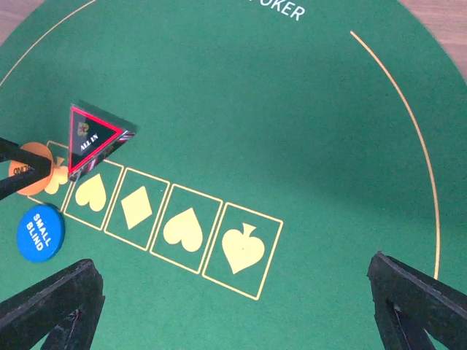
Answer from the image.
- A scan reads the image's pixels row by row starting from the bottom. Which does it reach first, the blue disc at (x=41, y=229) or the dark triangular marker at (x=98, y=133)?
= the blue disc
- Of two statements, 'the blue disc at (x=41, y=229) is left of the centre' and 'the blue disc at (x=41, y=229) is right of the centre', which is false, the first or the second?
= the second
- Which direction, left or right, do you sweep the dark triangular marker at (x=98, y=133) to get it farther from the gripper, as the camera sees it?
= left
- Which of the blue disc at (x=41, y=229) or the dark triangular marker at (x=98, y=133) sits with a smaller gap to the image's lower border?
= the blue disc
